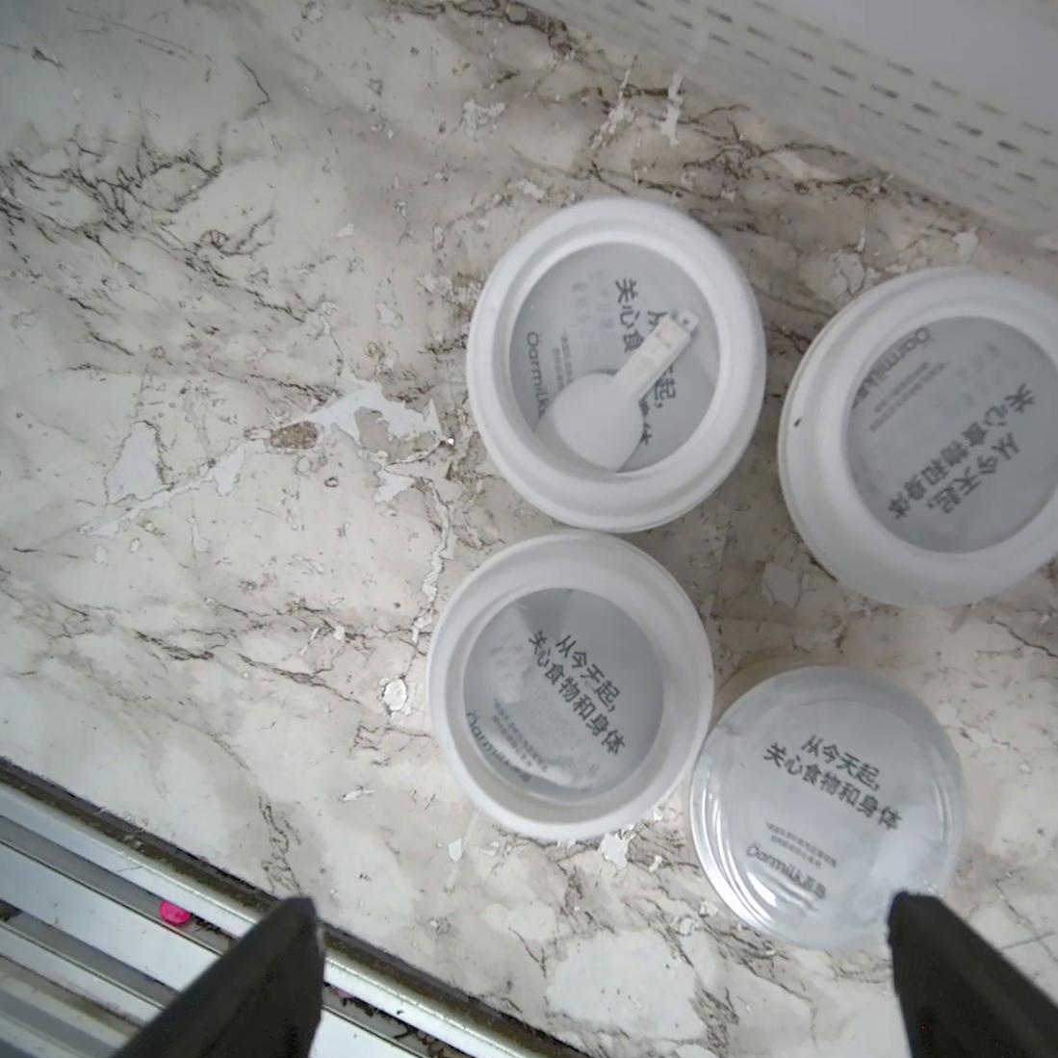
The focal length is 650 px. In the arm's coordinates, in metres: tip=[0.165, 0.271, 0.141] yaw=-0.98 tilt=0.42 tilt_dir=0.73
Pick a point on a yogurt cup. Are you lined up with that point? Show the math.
Yogurt cup: pixel (947, 430)
Where the gripper would land: (609, 785)
Gap right in the image: about 0.077 m
Gap up in the image: about 0.079 m
Image right, in the arm's axes = (cos(yaw), sin(yaw)) = (cos(-0.98), sin(-0.98)) = (0.557, -0.830)
Image up, in the arm's axes = (-sin(yaw), cos(yaw)) = (0.830, 0.557)
Move = gap right * image right + gap up * image up = 0.077 * (0.557, -0.830) + 0.079 * (0.830, 0.557) = (0.108, -0.020) m
New position = tip + move = (0.165, 0.271) + (0.108, -0.020) = (0.273, 0.251) m
Distance to move = sqrt(0.108^2 + (-0.020)^2) = 0.110 m
Lined up (within 0.02 m)? 0.110 >= 0.02, so no
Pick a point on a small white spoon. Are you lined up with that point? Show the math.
Small white spoon: pixel (595, 415)
Where the gripper would land: (609, 785)
Gap right in the image: about -0.004 m
Gap up in the image: about 0.082 m
Image right, in the arm's axes = (cos(yaw), sin(yaw)) = (cos(-0.98), sin(-0.98)) = (0.557, -0.830)
Image up, in the arm's axes = (-sin(yaw), cos(yaw)) = (0.830, 0.557)
Move = gap right * image right + gap up * image up = -0.004 * (0.557, -0.830) + 0.082 * (0.830, 0.557) = (0.066, 0.049) m
New position = tip + move = (0.165, 0.271) + (0.066, 0.049) = (0.231, 0.320) m
Distance to move = sqrt(0.066^2 + 0.049^2) = 0.082 m
Lined up (within 0.02 m)? 0.082 >= 0.02, so no
